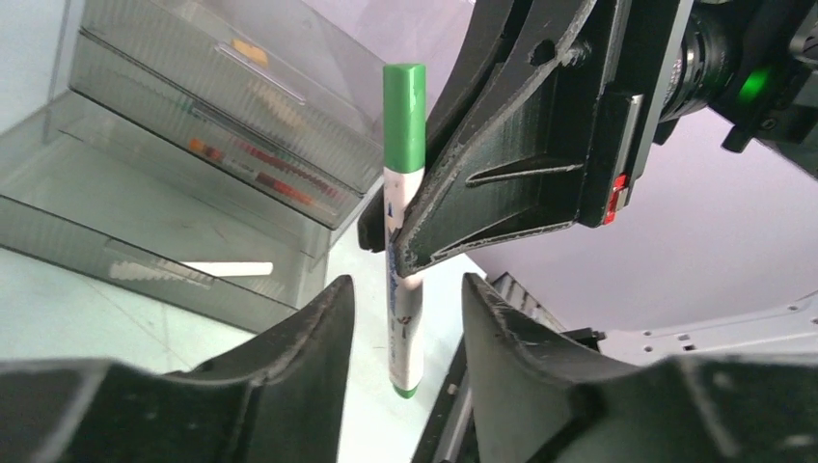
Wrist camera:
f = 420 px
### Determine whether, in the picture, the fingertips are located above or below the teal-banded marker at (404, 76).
Below.

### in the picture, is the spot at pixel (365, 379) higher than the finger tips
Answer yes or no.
No.

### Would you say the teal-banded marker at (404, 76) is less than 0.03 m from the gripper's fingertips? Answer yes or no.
No.

